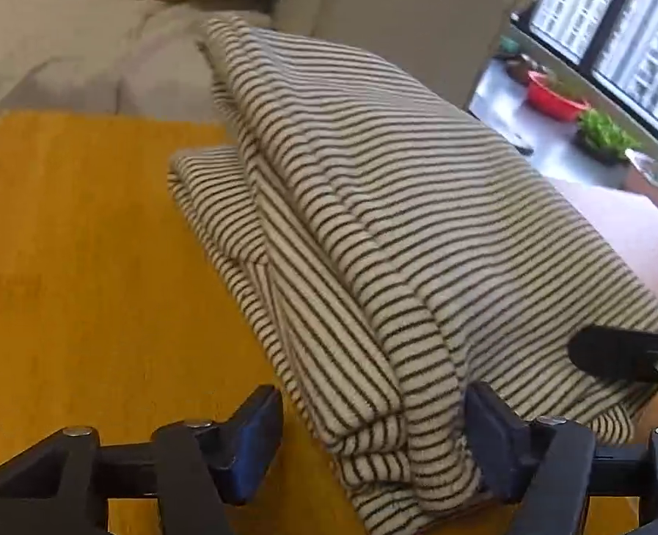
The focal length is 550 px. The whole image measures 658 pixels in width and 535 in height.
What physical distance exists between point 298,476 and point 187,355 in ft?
0.188

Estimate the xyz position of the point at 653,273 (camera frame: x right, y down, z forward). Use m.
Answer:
(0.232, 0.004, 0.344)

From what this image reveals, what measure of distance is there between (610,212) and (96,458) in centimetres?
41.5

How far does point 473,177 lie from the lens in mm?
200

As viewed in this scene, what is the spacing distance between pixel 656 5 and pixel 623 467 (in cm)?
290.1

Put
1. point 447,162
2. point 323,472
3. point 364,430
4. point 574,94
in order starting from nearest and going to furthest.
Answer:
point 364,430
point 323,472
point 447,162
point 574,94

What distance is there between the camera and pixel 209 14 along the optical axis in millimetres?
630

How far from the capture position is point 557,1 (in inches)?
110.55

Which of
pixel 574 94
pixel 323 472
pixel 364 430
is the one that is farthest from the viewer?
pixel 574 94

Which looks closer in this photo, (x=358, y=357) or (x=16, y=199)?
(x=358, y=357)

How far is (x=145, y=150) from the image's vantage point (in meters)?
0.270

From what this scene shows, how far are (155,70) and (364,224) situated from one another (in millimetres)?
463

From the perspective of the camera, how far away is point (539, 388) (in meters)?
0.164

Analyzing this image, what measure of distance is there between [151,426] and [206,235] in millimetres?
90

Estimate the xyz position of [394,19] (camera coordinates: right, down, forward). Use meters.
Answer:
(0.069, -0.273, 0.559)

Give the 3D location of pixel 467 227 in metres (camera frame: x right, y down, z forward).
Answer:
(0.046, -0.013, 0.178)

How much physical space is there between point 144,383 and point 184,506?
4.15 inches

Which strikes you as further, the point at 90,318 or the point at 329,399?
the point at 90,318

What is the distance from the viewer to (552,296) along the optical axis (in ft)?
0.586

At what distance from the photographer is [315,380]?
0.487 feet

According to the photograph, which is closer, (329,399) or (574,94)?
(329,399)

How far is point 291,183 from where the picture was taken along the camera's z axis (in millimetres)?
167

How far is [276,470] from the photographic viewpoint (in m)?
0.162
